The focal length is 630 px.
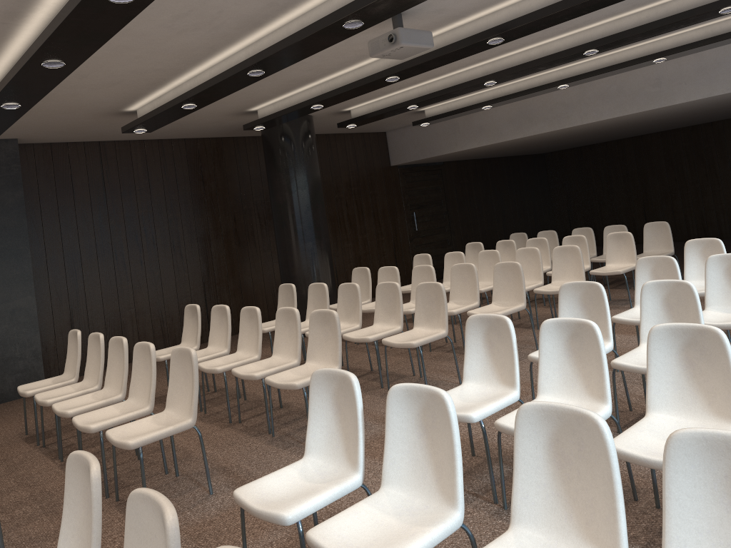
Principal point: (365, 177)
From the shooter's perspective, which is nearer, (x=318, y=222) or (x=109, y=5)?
(x=109, y=5)

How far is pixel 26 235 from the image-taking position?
7772 millimetres

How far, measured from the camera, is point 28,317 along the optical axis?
25.1 ft

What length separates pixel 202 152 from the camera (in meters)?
9.90

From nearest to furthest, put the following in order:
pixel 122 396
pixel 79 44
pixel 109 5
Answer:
pixel 109 5 < pixel 79 44 < pixel 122 396

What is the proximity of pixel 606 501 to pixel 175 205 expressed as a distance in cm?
839

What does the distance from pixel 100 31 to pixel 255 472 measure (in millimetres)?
3022

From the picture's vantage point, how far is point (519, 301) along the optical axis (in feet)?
21.1

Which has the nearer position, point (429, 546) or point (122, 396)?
point (429, 546)

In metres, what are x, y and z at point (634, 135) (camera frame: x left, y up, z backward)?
(-5.94, 0.93, -13.83)

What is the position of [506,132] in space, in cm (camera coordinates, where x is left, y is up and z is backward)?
(-234, 75, -1039)

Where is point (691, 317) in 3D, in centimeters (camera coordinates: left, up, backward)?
(-211, -91, -405)

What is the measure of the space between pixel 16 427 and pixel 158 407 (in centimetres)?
143

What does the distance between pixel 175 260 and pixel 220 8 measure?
592 centimetres

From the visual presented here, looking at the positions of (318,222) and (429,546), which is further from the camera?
(318,222)

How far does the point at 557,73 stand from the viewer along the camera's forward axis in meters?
8.45

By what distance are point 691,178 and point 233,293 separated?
9921mm

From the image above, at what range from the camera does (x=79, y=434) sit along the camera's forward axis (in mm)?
4525

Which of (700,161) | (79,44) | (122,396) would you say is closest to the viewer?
(79,44)

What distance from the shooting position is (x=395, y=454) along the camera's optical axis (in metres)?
2.63

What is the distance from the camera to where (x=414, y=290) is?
7578mm

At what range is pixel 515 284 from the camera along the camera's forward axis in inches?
257

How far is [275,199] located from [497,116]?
4.04 meters
